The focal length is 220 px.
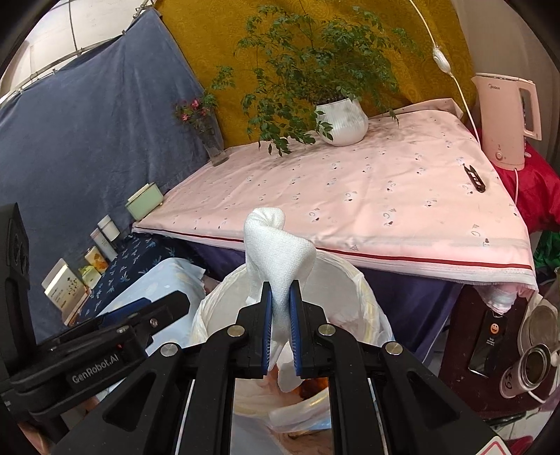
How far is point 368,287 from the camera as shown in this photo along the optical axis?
0.236 meters

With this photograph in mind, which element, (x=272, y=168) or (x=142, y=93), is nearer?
(x=272, y=168)

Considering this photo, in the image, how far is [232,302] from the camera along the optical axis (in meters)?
0.346

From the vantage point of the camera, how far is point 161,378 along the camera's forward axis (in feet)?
0.162

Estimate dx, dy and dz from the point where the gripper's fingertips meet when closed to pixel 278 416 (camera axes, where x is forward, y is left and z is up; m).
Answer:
(0.022, 0.004, -0.135)

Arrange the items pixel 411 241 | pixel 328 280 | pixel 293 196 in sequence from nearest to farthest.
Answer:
pixel 411 241 → pixel 328 280 → pixel 293 196

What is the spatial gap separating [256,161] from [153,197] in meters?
0.540

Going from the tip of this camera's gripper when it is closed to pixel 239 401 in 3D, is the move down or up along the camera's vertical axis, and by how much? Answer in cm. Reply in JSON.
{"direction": "down", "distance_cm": 14.7}

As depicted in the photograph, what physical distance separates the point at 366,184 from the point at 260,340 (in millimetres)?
370

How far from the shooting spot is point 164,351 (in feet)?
0.202

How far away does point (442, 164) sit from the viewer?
0.330 meters

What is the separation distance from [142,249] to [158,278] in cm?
44.2

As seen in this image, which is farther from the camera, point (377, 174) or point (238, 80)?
point (238, 80)

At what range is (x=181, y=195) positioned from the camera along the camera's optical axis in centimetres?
90.3

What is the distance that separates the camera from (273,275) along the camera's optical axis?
12.2cm

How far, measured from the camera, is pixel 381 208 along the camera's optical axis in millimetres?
304

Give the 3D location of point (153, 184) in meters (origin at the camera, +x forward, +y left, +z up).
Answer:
(0.894, 0.619, 0.243)

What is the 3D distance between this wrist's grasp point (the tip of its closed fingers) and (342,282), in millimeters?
188

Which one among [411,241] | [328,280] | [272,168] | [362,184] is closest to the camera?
[411,241]

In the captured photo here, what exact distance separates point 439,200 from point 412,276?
0.131 meters

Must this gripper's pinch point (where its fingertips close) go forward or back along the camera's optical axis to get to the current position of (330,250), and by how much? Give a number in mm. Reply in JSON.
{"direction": "forward", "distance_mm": 171}

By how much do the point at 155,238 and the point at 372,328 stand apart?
2.928ft

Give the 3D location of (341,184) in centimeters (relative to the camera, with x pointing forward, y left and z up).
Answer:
(41.2, -11.9, 10.0)

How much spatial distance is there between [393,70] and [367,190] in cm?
53.8

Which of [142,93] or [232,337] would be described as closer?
[232,337]

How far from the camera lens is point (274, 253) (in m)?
0.123

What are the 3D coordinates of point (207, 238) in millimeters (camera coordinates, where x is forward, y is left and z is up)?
(478, 170, -7)
